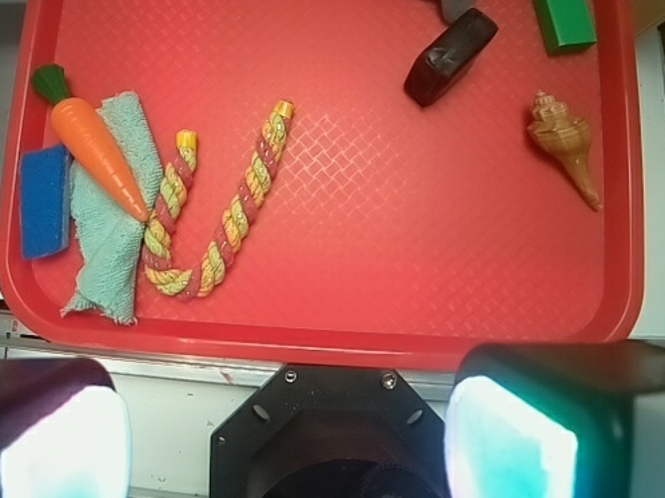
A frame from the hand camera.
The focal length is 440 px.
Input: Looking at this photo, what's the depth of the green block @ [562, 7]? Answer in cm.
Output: ~26.9 cm
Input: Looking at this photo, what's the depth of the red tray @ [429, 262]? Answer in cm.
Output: ~27.2 cm
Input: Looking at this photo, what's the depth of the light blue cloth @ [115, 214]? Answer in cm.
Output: ~26.9 cm
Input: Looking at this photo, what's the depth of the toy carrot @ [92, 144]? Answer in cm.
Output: ~26.6 cm
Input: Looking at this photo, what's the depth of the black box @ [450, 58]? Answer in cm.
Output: ~24.3 cm
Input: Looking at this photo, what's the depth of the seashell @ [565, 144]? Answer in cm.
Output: ~25.3 cm
